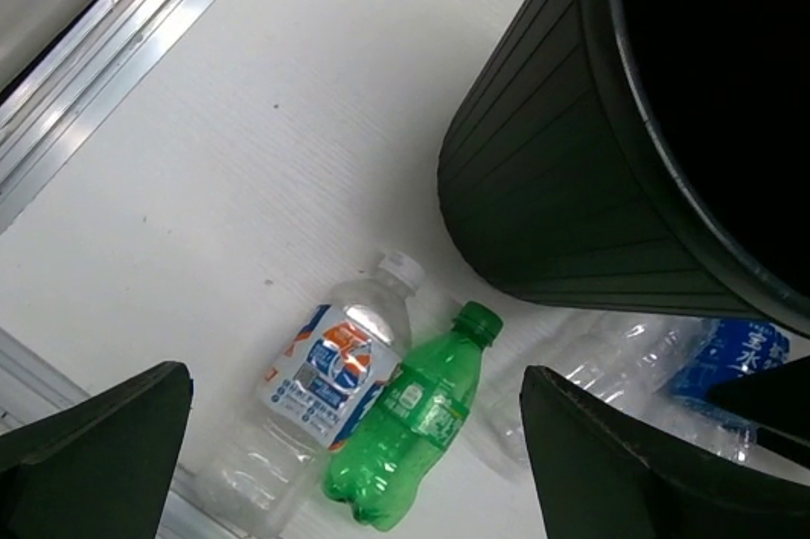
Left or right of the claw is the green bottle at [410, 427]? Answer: right
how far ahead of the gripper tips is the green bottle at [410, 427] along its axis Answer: About 9.8 cm along the axis.
